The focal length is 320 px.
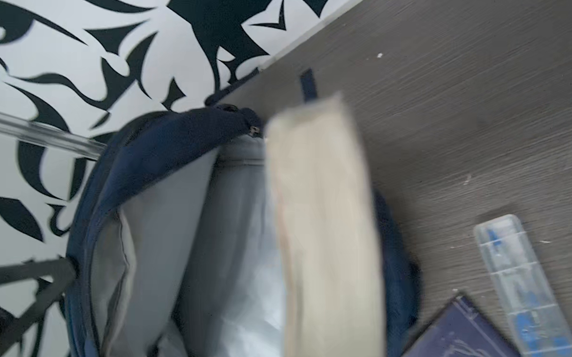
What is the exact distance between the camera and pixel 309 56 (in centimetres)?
54.7

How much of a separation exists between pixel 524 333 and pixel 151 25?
25.69 inches

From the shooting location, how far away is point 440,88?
37.6 centimetres

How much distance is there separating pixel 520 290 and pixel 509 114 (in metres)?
0.169

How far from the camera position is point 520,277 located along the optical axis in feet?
0.912

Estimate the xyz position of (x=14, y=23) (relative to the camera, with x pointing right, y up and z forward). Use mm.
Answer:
(-423, 233, 556)

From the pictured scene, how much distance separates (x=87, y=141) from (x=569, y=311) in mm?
991

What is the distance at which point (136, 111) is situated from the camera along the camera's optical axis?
78.3 centimetres

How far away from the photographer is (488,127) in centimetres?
32.8

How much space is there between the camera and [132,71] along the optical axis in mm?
668

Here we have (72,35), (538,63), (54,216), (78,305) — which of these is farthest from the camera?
(54,216)

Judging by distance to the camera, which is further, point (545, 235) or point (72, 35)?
point (72, 35)

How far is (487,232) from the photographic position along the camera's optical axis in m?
0.307

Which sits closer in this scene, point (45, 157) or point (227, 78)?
point (227, 78)

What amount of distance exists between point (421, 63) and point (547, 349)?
0.320 meters

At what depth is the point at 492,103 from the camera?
329 millimetres

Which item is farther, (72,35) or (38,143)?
(38,143)

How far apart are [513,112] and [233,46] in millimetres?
484

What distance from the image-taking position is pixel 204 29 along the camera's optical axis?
579 millimetres

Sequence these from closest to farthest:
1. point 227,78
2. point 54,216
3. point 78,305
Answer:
point 78,305 → point 227,78 → point 54,216

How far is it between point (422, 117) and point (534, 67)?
126 millimetres

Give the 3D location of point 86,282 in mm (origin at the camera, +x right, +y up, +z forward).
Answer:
(-147, -72, 262)

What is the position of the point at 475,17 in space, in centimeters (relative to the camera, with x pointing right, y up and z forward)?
(23.4, 18.6, 36.3)
